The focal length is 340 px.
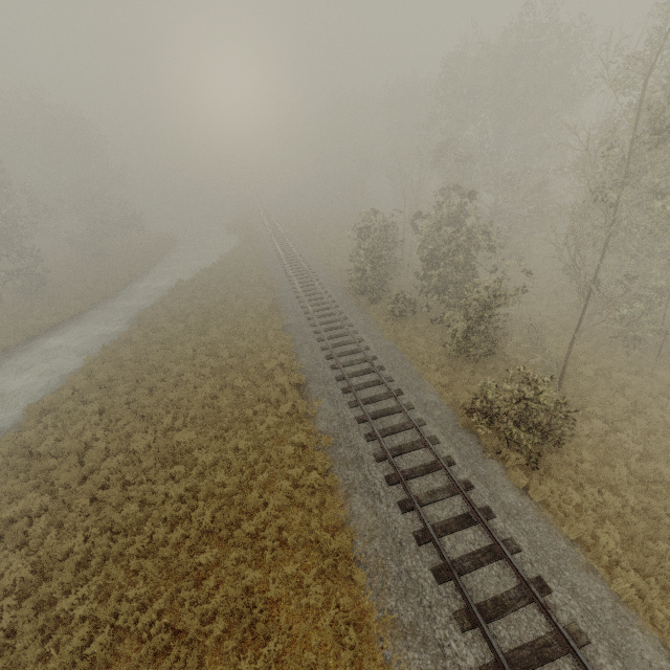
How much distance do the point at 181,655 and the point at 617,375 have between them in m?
18.5

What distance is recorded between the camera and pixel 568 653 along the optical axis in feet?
23.5

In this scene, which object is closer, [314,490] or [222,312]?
[314,490]

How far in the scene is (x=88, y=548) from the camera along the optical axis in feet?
34.6

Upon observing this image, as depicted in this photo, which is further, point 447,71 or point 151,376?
point 447,71

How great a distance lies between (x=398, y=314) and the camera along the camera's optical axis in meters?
20.9

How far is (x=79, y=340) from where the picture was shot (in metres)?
24.0

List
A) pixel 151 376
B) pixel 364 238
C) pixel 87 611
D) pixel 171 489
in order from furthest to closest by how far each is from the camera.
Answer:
1. pixel 364 238
2. pixel 151 376
3. pixel 171 489
4. pixel 87 611

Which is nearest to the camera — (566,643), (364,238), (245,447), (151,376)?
(566,643)

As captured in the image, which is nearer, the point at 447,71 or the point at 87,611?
the point at 87,611

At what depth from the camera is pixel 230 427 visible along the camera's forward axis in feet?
48.4

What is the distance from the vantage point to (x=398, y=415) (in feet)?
45.0

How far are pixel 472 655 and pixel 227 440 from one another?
34.3ft

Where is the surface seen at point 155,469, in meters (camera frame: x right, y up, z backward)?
(-6.91, -5.18, -12.90)

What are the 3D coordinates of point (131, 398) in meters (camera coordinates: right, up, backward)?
(-10.33, -3.21, -17.00)

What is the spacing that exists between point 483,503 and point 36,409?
20446mm

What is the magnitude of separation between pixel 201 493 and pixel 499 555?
9.51m

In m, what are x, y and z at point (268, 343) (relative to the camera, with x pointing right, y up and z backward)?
(-4.16, -0.56, -20.95)

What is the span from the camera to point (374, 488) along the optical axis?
434 inches

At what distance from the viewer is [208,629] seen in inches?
336
